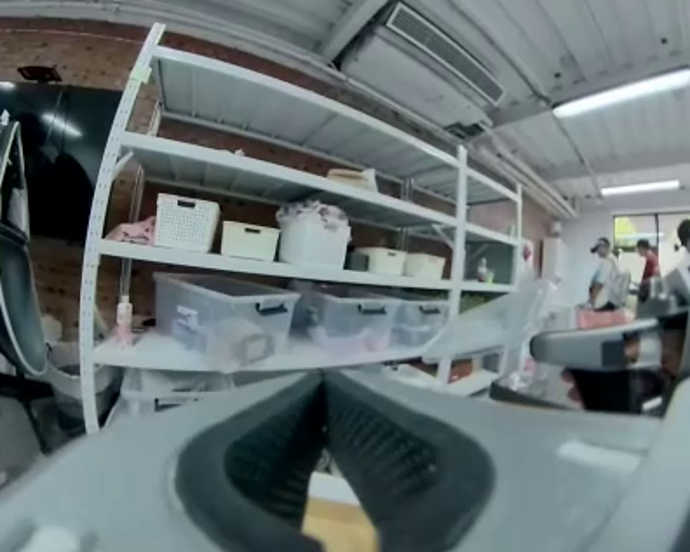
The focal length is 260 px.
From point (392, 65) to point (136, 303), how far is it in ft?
7.760

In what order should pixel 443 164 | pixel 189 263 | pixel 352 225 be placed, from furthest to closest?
1. pixel 352 225
2. pixel 443 164
3. pixel 189 263

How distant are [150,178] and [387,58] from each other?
1787mm

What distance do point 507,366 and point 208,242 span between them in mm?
2781

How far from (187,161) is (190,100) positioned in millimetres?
513

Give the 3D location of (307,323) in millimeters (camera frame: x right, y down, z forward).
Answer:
(-211, 273, 1500)

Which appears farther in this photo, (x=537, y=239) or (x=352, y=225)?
(x=537, y=239)

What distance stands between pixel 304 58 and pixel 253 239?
4.913 ft

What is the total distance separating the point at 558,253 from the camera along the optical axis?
3.989m

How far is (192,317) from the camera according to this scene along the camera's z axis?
951mm

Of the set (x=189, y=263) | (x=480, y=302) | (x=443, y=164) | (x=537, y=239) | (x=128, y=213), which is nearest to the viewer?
(x=189, y=263)

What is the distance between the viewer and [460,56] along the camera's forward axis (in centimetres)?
148.5

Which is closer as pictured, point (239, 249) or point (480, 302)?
point (239, 249)

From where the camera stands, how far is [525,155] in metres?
3.273

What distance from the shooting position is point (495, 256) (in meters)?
2.501

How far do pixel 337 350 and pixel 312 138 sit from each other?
1309 mm

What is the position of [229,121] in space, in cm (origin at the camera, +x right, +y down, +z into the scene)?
(-70.4, -95.5, 135.6)

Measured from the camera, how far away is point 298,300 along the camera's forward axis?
5.240 ft

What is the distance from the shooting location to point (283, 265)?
1.097 metres

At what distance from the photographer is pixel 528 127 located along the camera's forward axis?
256.7 cm

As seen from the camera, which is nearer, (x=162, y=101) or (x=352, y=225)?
(x=162, y=101)

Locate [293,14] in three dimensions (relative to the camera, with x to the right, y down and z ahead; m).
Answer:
(-0.334, -1.954, 1.395)

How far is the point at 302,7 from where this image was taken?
1334mm
